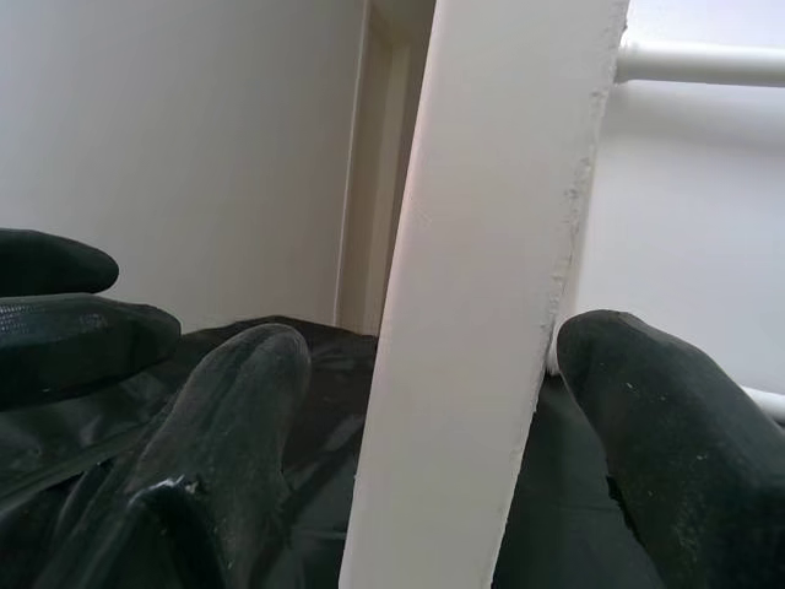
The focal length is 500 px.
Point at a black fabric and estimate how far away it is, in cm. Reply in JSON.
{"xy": [696, 457], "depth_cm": 6.1}
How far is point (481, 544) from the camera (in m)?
0.109
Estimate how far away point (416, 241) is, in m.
0.096
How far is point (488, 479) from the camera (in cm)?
10.5
